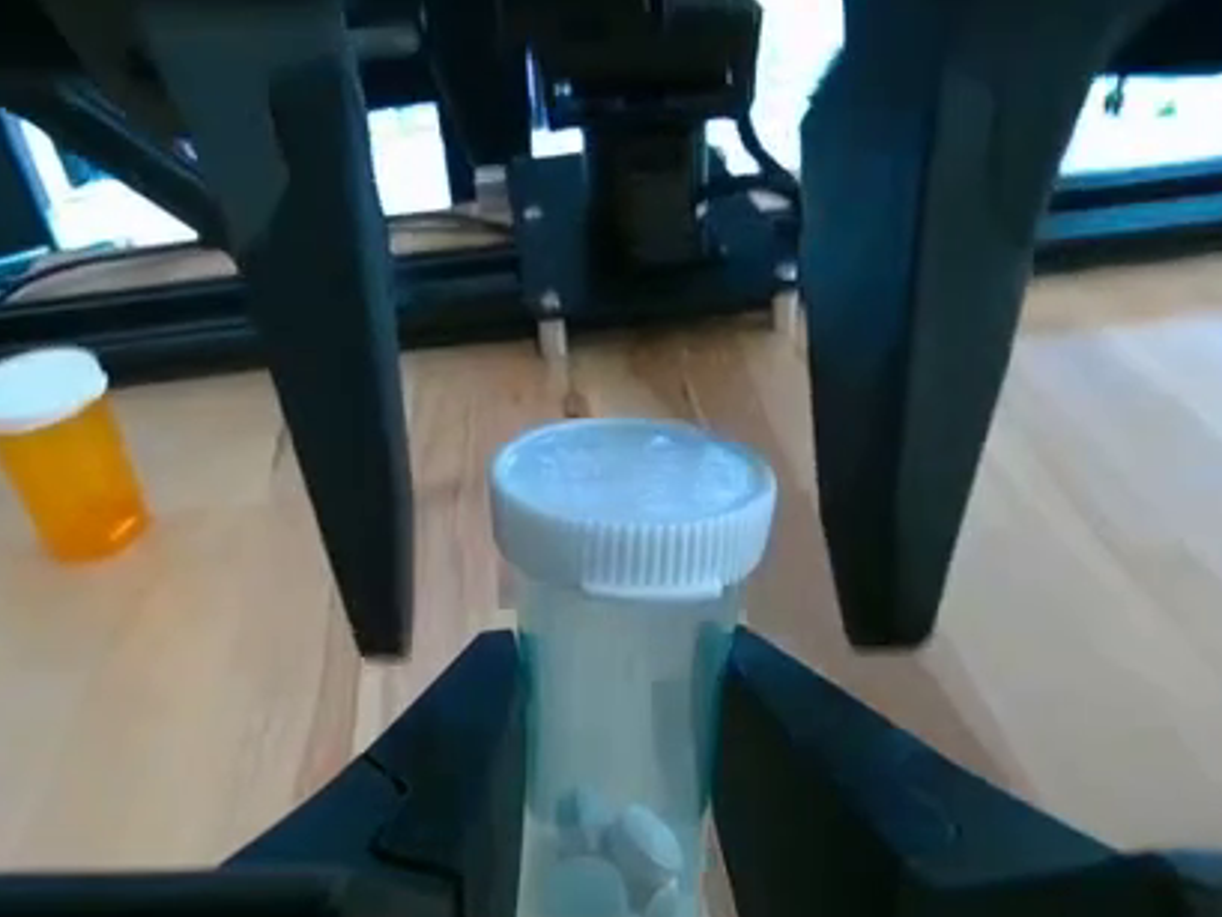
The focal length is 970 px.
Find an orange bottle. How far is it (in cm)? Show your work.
Location: (64, 452)
Edge pixels: (14, 357), (124, 545)
Size in pixels = √((124 - 14)² + (545 - 357)²) = 218 px
Actual size ≈ 7.5 cm
Distance from the camera = focal length × actual size / size in pixels = 970 × 7.5 / 218 = 33.4 cm
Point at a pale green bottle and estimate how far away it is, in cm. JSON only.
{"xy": [616, 724], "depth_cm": 9.4}
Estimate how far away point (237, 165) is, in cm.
8.5
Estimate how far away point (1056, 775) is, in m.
0.24
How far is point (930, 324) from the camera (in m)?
0.09
